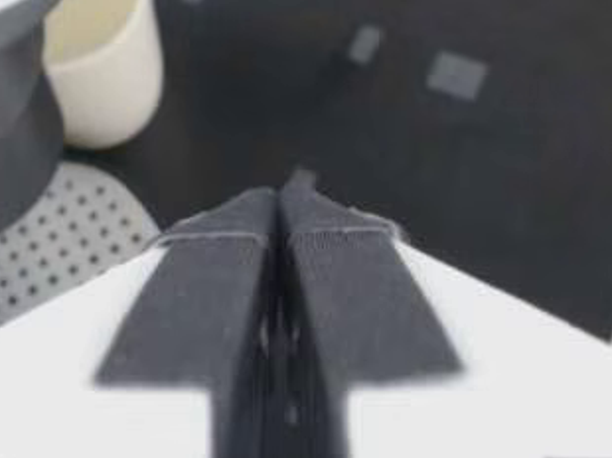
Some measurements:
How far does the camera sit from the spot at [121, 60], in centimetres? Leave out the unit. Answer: 50.8
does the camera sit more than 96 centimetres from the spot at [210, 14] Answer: No
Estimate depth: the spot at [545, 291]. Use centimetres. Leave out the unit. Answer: 52.9
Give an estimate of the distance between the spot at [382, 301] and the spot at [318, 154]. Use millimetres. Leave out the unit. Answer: 474
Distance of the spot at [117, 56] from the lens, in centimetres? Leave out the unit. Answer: 50.4
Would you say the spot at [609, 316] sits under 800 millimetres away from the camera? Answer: Yes
